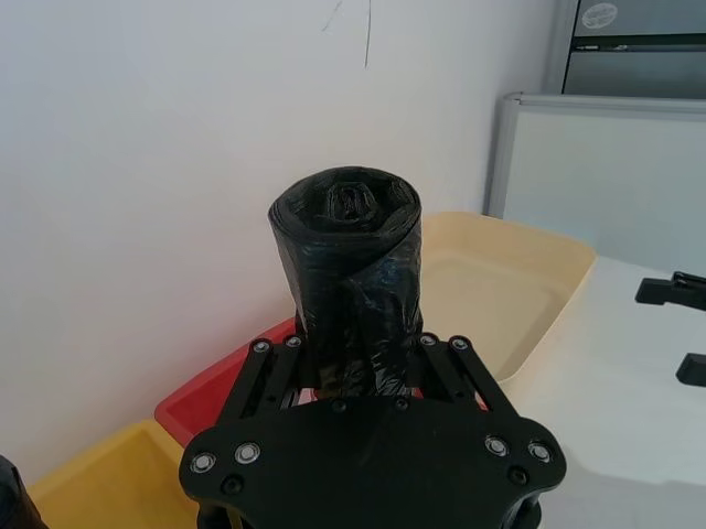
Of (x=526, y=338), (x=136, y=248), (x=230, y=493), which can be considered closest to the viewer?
(x=230, y=493)

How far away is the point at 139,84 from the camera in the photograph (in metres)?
0.34

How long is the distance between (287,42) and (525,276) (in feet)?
1.52

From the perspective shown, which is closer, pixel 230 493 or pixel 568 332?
pixel 230 493

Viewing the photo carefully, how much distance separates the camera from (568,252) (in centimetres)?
61.4

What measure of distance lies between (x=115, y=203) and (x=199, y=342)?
171 mm

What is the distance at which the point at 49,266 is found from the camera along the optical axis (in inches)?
12.99

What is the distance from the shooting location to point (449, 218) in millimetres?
704

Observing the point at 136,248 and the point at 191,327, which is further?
the point at 191,327

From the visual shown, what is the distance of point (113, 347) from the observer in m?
0.39

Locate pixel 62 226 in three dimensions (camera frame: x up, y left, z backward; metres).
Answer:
(0.033, 0.223, -0.329)

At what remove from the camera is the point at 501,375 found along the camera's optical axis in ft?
1.59

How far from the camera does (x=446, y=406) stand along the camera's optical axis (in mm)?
113

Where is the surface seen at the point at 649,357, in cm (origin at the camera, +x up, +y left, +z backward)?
(-10.3, -34.5, -50.3)

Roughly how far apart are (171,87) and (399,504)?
1.224 ft

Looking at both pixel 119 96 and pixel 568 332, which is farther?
pixel 568 332

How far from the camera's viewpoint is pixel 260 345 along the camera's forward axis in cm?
15.0

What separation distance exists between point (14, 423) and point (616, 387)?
56.6 centimetres

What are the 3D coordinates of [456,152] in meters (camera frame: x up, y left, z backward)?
(0.209, -0.182, -0.774)

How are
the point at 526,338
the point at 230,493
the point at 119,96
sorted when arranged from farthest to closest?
the point at 526,338, the point at 119,96, the point at 230,493

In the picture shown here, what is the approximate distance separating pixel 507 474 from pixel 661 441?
417 millimetres

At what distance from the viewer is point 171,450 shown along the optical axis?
1.079ft

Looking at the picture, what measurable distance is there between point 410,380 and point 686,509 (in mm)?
357
